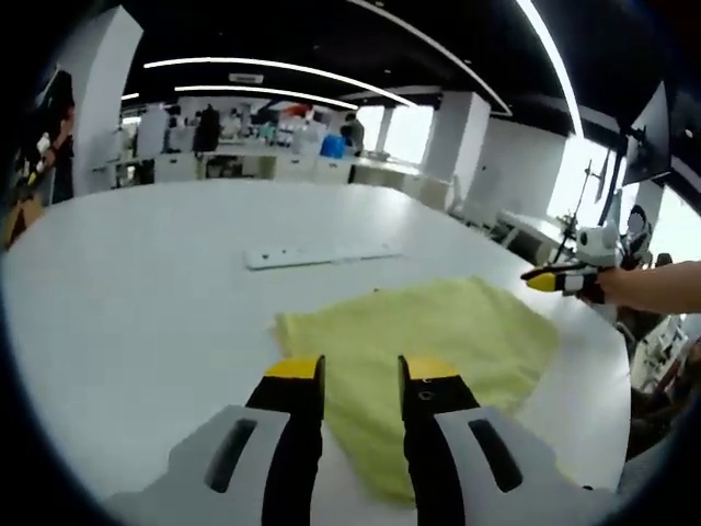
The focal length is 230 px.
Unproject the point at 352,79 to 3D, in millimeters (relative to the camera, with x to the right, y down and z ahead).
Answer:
(-186, -4048, 4167)

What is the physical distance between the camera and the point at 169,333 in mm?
160

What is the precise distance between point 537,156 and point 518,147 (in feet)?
1.501

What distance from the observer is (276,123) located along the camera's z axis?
4879 millimetres

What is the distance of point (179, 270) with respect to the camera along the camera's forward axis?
24.5 centimetres

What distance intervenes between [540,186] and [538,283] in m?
4.668

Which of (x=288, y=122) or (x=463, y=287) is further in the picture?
(x=288, y=122)

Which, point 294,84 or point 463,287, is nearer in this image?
point 463,287

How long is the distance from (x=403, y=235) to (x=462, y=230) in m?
0.296

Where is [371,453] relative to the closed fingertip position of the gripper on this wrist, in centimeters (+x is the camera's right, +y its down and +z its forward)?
(1.1, 8.4, -0.6)

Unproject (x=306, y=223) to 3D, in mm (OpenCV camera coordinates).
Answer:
(-114, -72, 477)

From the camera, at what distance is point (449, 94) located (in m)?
3.563

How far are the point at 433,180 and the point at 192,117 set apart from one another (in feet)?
19.259

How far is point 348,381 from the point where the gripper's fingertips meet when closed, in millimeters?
70

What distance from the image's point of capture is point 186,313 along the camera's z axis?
191mm

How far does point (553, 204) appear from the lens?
3170 mm

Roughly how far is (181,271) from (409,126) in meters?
5.838

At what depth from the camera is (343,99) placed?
5.713m

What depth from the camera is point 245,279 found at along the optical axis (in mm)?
268

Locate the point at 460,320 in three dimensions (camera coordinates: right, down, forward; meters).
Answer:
(0.130, 0.082, 0.275)

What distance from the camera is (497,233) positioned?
7.170 feet

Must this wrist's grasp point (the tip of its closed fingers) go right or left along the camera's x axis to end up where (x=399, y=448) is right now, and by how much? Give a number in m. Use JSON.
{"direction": "right", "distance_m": 0.030}

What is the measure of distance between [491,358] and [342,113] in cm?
656.6

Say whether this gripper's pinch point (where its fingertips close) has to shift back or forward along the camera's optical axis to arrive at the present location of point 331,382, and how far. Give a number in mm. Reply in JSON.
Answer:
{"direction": "forward", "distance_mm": 43}

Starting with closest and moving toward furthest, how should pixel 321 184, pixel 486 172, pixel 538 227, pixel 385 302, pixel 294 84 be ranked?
1. pixel 385 302
2. pixel 321 184
3. pixel 538 227
4. pixel 486 172
5. pixel 294 84

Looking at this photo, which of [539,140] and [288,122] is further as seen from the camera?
[288,122]

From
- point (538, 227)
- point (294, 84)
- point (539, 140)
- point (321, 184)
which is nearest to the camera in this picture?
point (321, 184)
